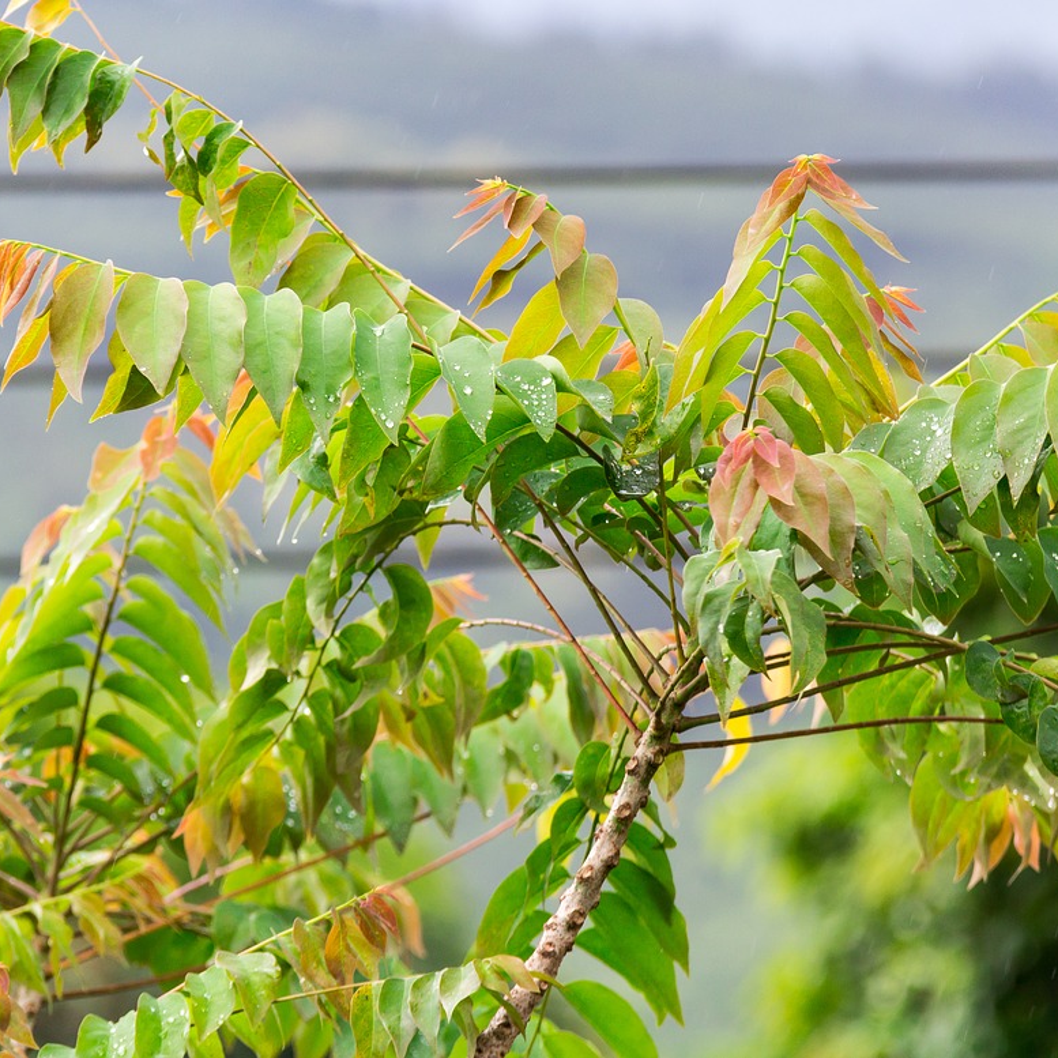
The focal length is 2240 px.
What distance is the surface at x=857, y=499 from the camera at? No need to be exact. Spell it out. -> one hundred thirteen centimetres
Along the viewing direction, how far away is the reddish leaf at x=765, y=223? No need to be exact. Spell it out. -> one hundred twenty-two centimetres
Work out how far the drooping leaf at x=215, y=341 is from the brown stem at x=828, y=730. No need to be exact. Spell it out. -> forty-one centimetres
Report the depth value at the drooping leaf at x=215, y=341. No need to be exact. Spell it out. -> one hundred sixteen centimetres
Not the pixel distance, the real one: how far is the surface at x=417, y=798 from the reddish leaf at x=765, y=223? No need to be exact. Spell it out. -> sixty centimetres
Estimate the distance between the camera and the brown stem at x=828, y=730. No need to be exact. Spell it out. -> one hundred twenty-seven centimetres
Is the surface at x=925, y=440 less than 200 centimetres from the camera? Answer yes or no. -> yes
